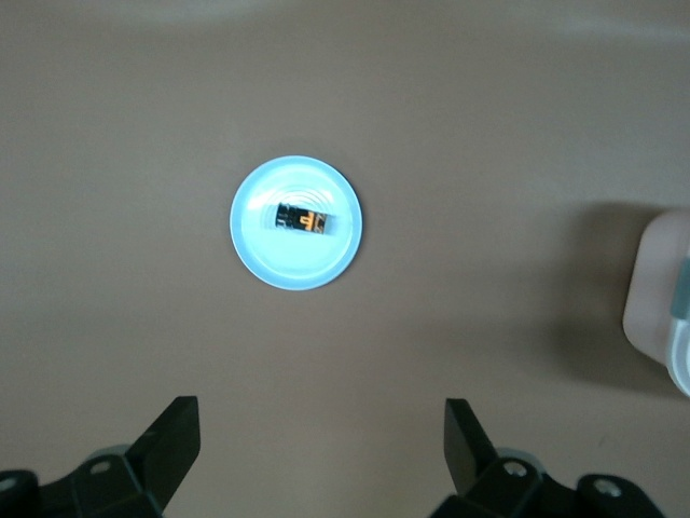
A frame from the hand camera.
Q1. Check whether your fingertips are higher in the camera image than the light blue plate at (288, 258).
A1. no

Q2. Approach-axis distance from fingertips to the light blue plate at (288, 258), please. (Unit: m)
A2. 0.437 m

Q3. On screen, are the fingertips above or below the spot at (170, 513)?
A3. above

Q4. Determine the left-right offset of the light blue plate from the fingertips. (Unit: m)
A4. left by 0.076 m

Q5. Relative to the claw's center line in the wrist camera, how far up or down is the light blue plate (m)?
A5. up by 0.031 m

